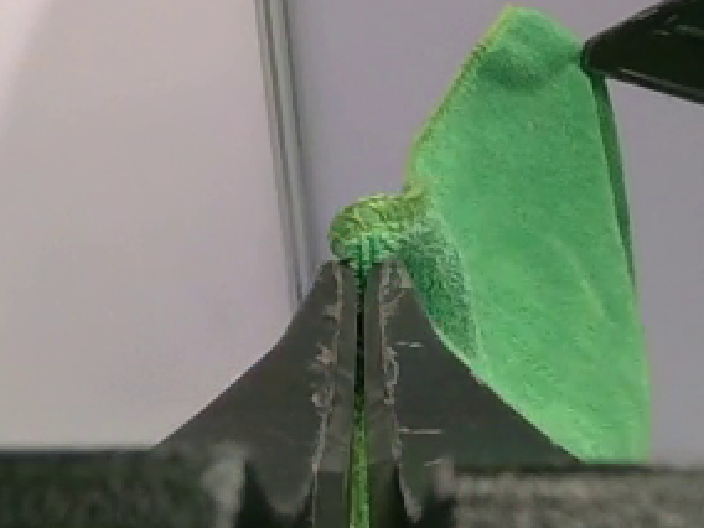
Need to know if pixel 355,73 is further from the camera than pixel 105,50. Yes
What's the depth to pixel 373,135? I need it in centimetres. 106.7 cm
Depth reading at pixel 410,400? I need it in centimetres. 9.3 cm
